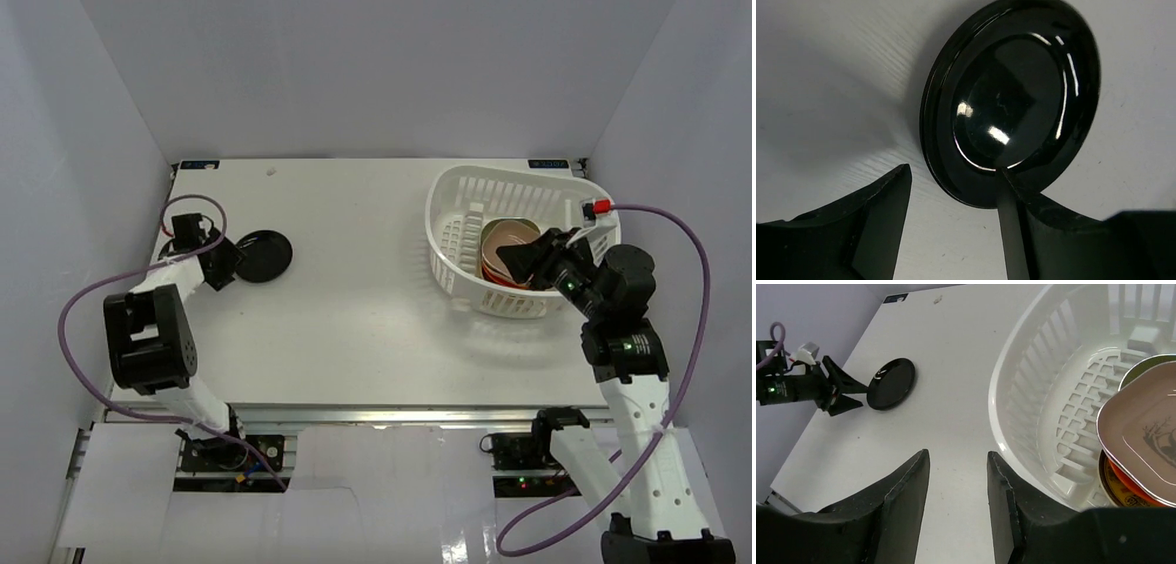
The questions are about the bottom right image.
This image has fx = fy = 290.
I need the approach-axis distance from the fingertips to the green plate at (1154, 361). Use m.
0.199 m
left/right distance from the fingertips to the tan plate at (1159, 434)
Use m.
right: 0.216 m
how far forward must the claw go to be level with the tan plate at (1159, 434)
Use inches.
4.3 in
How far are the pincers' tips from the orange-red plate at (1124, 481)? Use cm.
24.3 cm
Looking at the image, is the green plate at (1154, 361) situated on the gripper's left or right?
right
